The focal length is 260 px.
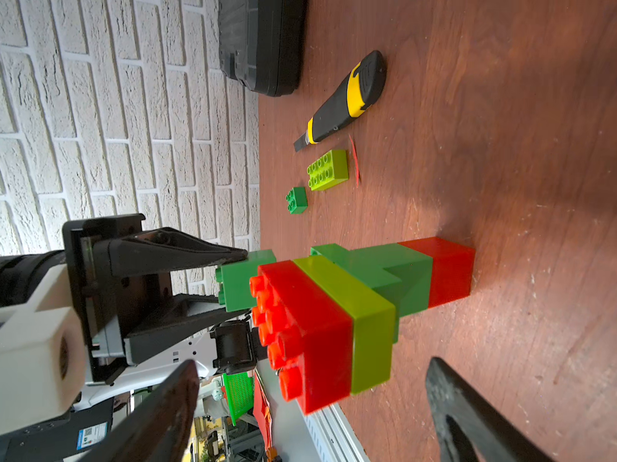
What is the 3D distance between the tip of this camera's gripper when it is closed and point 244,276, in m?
0.105

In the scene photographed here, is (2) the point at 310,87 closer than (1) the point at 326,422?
Yes

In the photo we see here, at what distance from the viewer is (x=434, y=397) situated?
0.091 meters

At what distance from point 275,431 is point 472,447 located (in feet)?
2.627

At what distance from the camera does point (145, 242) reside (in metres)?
0.176

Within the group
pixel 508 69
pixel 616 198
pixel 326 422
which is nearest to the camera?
pixel 616 198

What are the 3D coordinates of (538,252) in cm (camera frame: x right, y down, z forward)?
(11.9, 1.0, 13.1)

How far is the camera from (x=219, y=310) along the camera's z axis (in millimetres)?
205

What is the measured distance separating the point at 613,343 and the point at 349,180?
217 mm

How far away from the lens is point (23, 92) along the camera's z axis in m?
0.509

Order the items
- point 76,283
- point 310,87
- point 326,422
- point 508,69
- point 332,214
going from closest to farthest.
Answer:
point 508,69
point 76,283
point 332,214
point 310,87
point 326,422

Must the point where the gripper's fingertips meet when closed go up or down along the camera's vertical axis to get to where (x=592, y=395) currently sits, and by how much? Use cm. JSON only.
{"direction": "down", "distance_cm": 2.2}

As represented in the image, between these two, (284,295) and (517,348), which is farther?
(517,348)

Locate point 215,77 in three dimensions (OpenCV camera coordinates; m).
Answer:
(-0.227, -0.352, 0.634)

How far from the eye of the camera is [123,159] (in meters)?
0.604

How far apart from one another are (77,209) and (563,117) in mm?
797

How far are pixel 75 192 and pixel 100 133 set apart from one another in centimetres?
13.6

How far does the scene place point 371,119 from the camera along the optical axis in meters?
0.239

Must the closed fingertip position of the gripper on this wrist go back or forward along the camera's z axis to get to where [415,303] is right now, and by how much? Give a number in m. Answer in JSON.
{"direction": "forward", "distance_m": 0.053}

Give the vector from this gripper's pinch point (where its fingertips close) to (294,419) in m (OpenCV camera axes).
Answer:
(-0.032, 0.319, 0.455)

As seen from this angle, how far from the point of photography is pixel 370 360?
0.318ft

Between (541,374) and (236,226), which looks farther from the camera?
(236,226)

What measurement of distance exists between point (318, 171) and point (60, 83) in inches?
23.39

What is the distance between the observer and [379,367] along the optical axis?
0.099m

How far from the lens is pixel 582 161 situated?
0.112 metres

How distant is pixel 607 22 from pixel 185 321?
0.880ft

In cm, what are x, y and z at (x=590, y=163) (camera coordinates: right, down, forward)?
(12.3, -2.7, 11.0)
